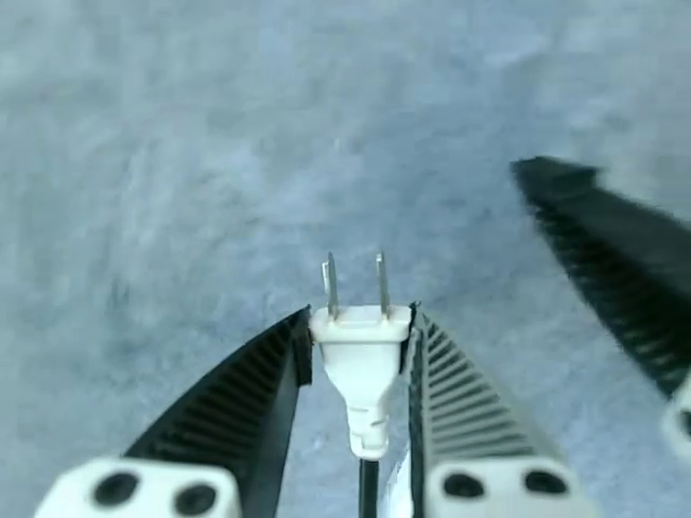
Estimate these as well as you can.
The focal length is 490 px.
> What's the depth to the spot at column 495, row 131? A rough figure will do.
5 in
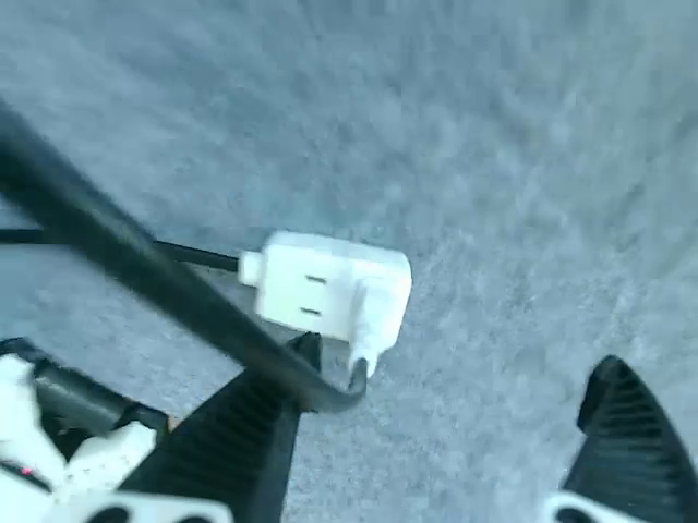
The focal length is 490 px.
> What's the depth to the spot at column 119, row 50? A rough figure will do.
6 in
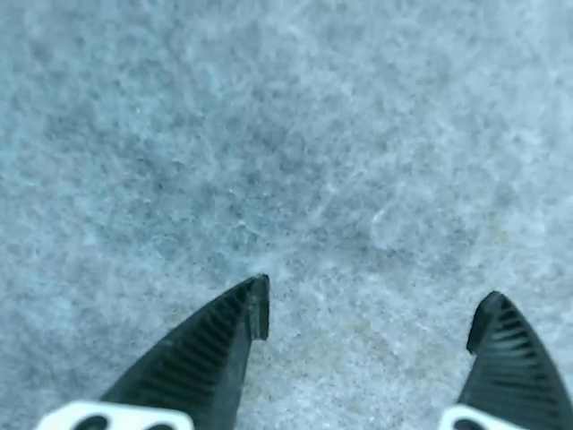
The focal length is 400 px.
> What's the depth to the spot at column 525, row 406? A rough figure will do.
3 in
